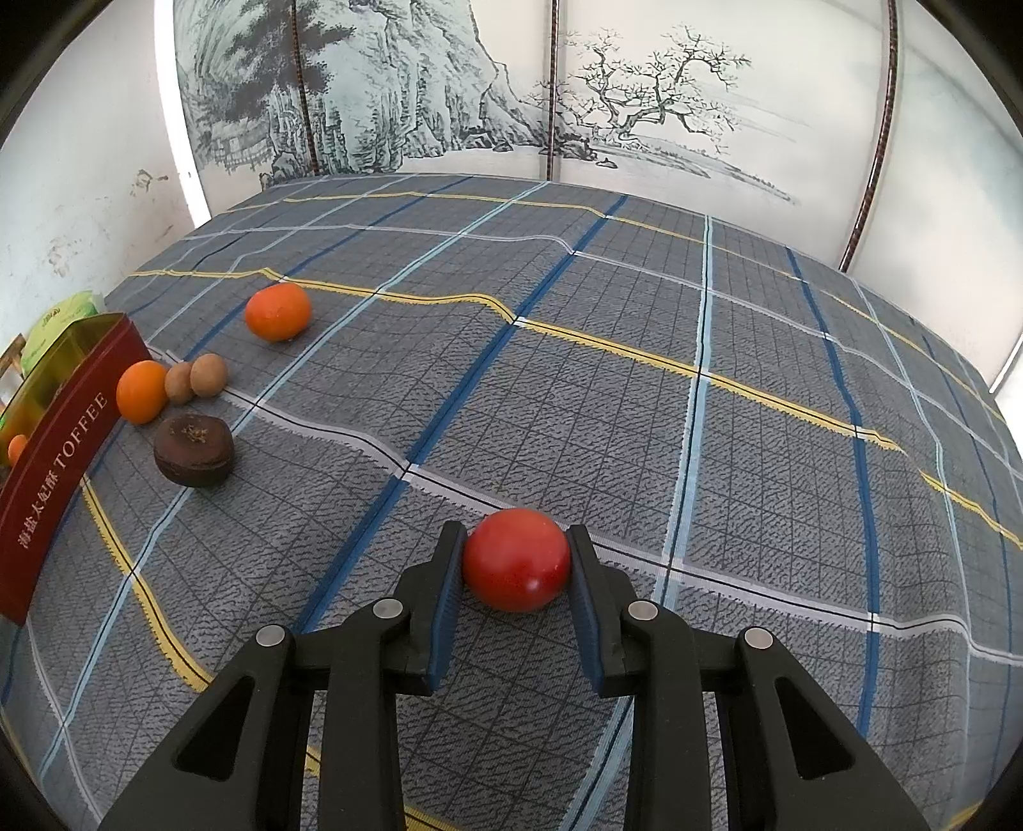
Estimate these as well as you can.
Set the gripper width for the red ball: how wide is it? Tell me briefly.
Roughly 29 mm.
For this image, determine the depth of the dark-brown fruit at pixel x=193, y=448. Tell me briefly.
Approximately 127 mm.
